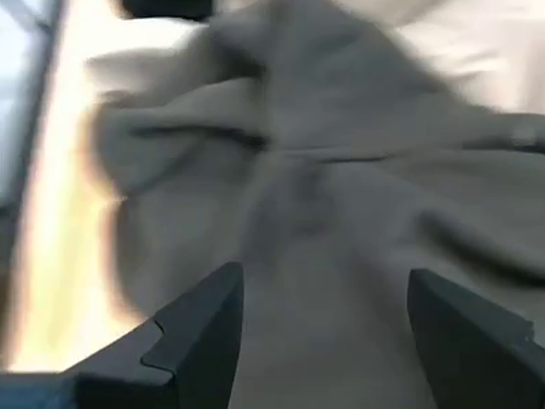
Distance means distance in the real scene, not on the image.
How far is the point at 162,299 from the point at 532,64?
0.243 m

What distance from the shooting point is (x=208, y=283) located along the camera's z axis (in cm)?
9.2

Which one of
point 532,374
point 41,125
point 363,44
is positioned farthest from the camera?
point 41,125

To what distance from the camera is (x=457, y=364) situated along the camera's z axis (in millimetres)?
81

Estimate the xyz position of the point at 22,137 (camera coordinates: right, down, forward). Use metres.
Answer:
(-0.166, -0.044, 0.296)

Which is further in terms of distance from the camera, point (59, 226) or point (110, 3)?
point (110, 3)

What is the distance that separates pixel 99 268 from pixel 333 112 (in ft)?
0.513

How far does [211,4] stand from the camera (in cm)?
35.1

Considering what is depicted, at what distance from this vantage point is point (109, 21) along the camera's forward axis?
34.8 centimetres

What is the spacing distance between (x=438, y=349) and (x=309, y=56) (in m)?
0.174

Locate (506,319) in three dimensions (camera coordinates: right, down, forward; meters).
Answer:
(0.041, 0.020, 0.075)

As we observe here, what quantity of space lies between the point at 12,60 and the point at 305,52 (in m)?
1.359

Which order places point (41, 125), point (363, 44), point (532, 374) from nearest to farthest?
point (532, 374) → point (363, 44) → point (41, 125)

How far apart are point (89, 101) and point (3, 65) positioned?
47.66 inches

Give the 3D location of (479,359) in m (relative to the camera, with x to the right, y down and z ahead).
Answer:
(0.035, 0.027, 0.073)

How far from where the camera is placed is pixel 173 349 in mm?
64

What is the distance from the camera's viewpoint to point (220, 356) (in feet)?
0.270

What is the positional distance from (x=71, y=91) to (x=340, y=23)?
0.200 m

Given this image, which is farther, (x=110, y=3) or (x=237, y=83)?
(x=110, y=3)

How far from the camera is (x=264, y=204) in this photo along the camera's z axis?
20.8cm

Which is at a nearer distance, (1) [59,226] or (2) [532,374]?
(2) [532,374]

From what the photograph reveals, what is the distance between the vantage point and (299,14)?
0.226 m

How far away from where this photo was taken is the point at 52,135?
0.297m
